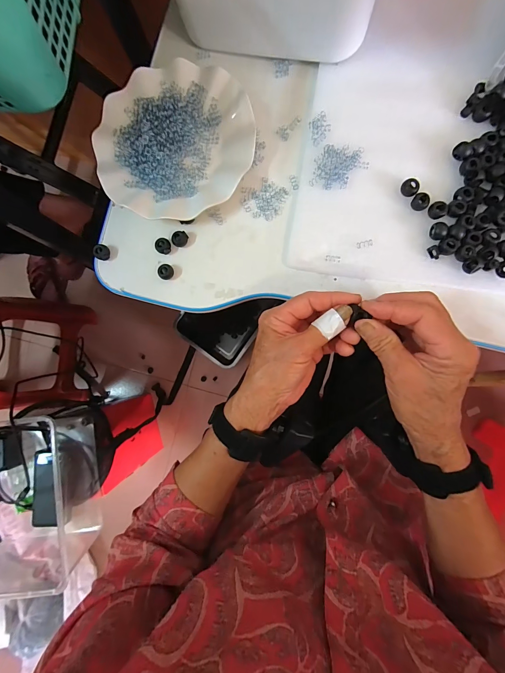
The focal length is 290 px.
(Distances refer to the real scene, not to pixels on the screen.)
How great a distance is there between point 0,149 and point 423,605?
0.670m

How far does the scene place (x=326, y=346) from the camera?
304 mm

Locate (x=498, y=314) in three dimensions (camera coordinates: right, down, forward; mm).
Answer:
(261, -24, 309)

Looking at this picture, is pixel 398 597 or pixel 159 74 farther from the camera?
pixel 159 74

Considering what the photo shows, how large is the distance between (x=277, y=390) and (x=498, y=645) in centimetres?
26.9

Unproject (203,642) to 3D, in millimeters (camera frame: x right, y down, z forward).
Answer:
(-32, 201, 192)

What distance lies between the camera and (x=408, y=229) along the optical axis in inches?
12.40

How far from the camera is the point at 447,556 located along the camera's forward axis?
0.876ft

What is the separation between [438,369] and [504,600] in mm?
214

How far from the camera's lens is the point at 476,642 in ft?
0.816

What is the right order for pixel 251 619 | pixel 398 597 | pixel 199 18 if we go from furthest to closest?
pixel 199 18, pixel 398 597, pixel 251 619

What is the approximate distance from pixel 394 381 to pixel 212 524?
0.790 feet

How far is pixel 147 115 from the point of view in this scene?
0.336 m

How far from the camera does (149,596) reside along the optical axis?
0.244 metres

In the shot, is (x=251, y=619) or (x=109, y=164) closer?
(x=251, y=619)

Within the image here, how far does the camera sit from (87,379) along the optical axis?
0.993 m

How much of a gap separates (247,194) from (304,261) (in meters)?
0.104

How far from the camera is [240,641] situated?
188 mm

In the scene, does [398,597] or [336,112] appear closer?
[398,597]

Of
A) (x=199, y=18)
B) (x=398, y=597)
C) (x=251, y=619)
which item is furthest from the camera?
(x=199, y=18)

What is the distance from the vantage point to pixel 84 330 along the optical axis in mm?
979

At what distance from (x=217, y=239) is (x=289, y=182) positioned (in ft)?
0.348

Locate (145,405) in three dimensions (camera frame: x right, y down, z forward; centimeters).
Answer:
(-34.7, 22.2, 94.2)
